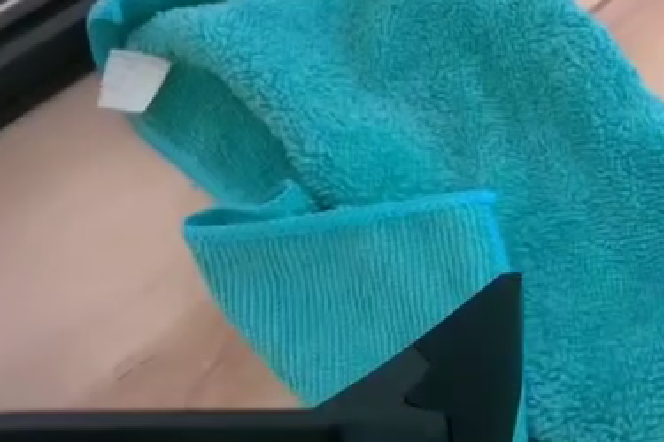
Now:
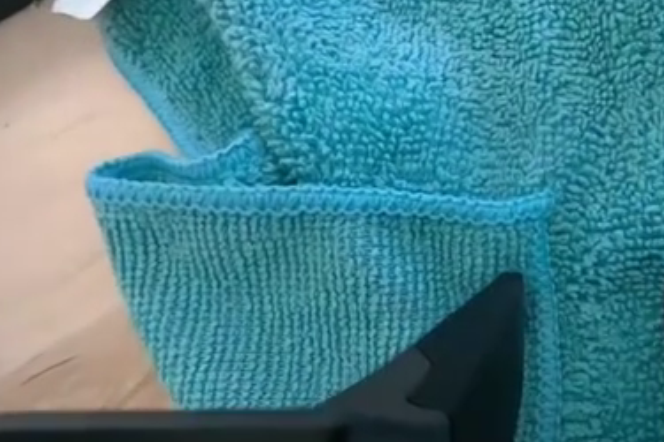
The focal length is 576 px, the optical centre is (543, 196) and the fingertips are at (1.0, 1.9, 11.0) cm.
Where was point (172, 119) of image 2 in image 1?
[203, 176]
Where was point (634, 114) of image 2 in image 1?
[535, 140]
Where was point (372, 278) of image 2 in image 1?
[386, 262]
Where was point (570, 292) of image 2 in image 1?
[515, 252]
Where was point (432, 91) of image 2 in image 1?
[407, 139]
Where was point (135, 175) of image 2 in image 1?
[224, 222]
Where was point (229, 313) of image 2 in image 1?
[293, 302]
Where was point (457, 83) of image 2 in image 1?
[420, 133]
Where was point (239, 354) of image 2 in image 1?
[305, 330]
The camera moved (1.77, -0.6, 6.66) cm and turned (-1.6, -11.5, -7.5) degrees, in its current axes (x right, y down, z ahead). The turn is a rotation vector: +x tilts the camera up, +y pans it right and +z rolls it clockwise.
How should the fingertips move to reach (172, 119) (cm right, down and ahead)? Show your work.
Same point in image 1: (203, 176)
Lens distortion: small
Corrected for the turn = (203, 176) rotated by (1.6, 11.5, 7.5) degrees = (349, 129)
Parallax in x = 349 − 172 = 177 px
Pixels from centre = 349 − 543 = -194 px
Depth = (focal length × move right − pixels from centre × move ahead) ÷ parallax = (576 × 1.77 − (-194) × 6.66) ÷ 177 = (1019.52 − (-1292.04)) ÷ 177 = 2311.56 ÷ 177 = 13.1 cm
Right of the camera = (x − centre x) × depth ÷ focal length = (172 − 543) × 13.1 ÷ 576 = -8.4 cm
Down from the camera = (y − centre y) × depth ÷ focal length = (119 − 196) × 13.1 ÷ 576 = -1.8 cm
From the fingertips = (right, down, depth) − fingertips = (-8.4, -1.8, 13.1) − (1.0, 1.9, 11.0) = (-9.4, -3.7, 2.1) cm
Would the fingertips close on that exact spot? no
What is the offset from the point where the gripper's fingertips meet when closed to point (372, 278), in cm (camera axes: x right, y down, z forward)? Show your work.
Same point in image 1: (386, 262)
Lens distortion: small
Corrected for the turn = (386, 262) rotated by (1.6, 11.5, 7.5) degrees = (499, 231)
Parallax in x = 499 − 372 = 127 px
Pixels from centre = 499 − 543 = -44 px
Depth = (focal length × move right − pixels from centre × move ahead) ÷ parallax = (576 × 1.77 − (-44) × 6.66) ÷ 127 = (1019.52 − (-293.04)) ÷ 127 = 1312.56 ÷ 127 = 10.3 cm
Right of the camera = (x − centre x) × depth ÷ focal length = (372 − 543) × 10.3 ÷ 576 = -3.1 cm
Down from the camera = (y − centre y) × depth ÷ focal length = (278 − 196) × 10.3 ÷ 576 = 1.5 cm
From the fingertips = (right, down, depth) − fingertips = (-3.1, 1.5, 10.3) − (1.0, 1.9, 11.0) = (-4.1, -0.4, -0.7) cm
Would the fingertips close on that exact spot? maybe
